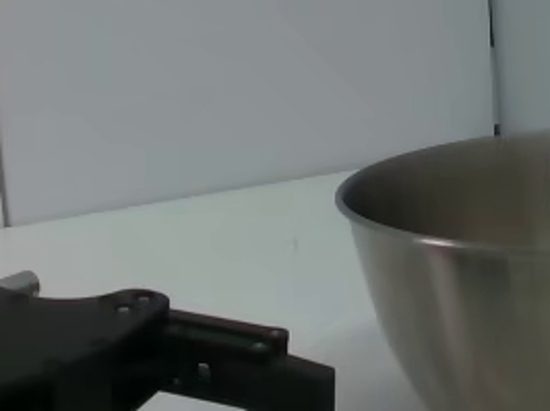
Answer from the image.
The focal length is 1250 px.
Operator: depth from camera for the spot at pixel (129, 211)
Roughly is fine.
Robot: The camera is 34 inches from the spot at pixel (129, 211).
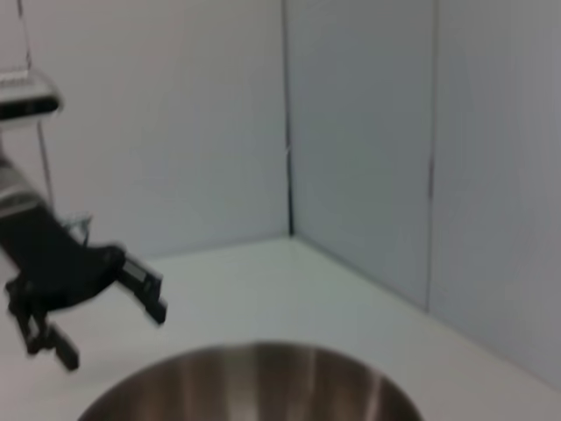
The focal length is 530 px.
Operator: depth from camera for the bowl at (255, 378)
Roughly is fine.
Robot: The camera is 17 inches from the bowl at (255, 378).
